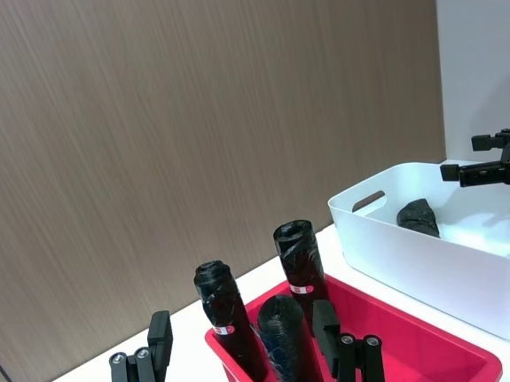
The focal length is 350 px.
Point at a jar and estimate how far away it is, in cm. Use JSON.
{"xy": [242, 336], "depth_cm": 38.7}
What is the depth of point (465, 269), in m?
0.38
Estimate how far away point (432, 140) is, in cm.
81.8
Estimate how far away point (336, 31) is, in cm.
64.2
